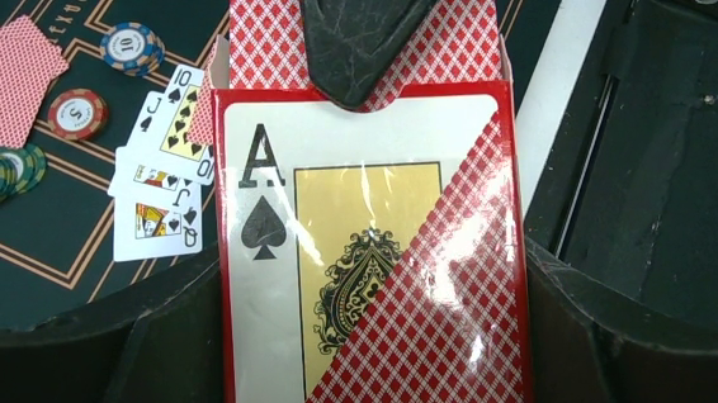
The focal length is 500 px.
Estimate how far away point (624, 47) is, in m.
0.431
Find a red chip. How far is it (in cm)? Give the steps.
Location: (78, 113)
Endpoints: (48, 114), (107, 114)
Size in the image = 107 - 48 = 59 px
Actual size: about 4.3 cm
Depth = focal length * actual size / size in the image = 500 * 4.3 / 59 = 36.4 cm
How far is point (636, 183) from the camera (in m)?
0.397
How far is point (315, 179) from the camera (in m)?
0.103
